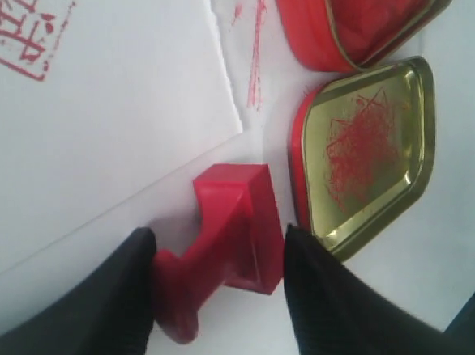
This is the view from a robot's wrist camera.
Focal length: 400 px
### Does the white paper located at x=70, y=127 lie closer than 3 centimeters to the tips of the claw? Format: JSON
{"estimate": false}

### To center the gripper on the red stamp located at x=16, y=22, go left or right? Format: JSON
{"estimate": "left"}

